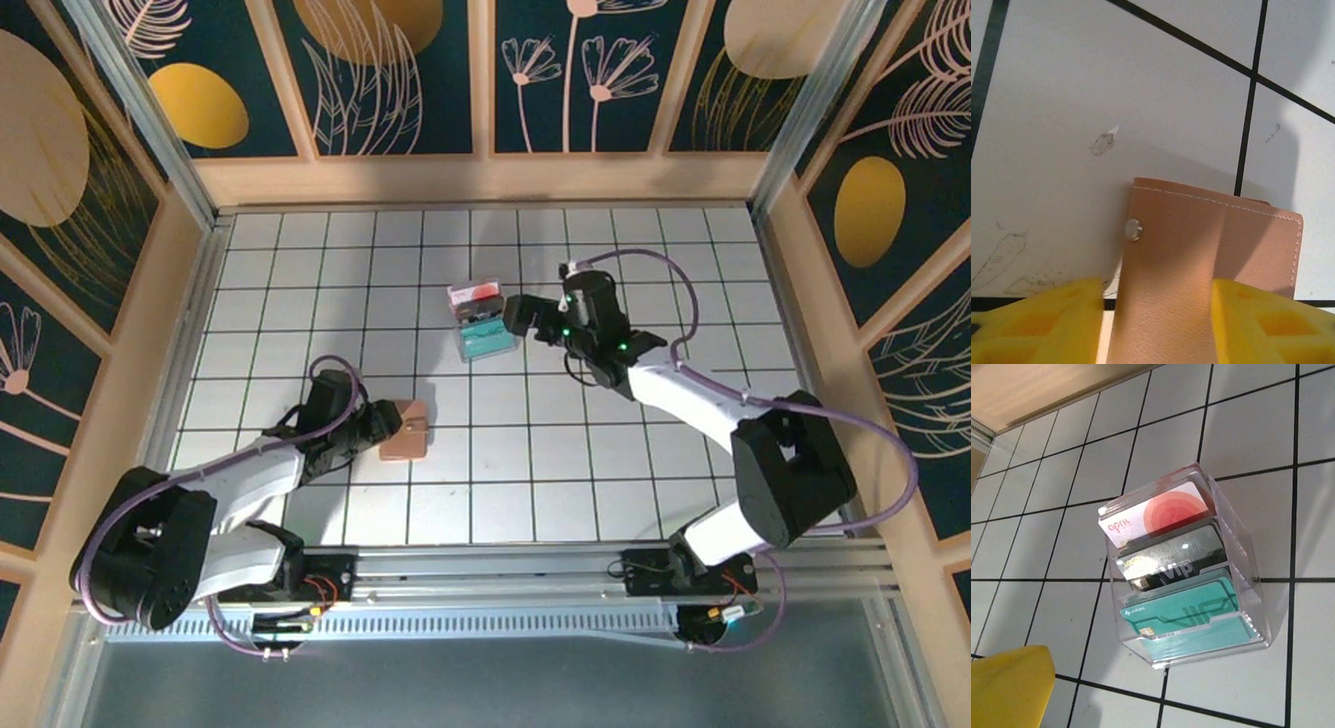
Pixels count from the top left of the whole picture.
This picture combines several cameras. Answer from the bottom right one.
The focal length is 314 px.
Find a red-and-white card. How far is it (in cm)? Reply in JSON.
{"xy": [1155, 517], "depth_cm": 23.2}
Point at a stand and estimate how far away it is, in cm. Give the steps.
Location: (1254, 589)
Edges: (1161, 478), (1199, 659)
Size in the image = sqrt((1199 - 1161)^2 + (659 - 478)^2) = 185 px
True size ≈ 14.3 cm
Depth = focal length * true size / size in the image = 314 * 14.3 / 185 = 24.3 cm
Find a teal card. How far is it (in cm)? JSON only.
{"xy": [1183, 610], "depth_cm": 22.2}
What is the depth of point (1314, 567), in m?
0.228
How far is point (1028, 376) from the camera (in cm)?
51.8
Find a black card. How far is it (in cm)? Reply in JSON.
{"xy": [1174, 558], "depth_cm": 23.0}
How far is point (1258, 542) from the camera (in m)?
0.257
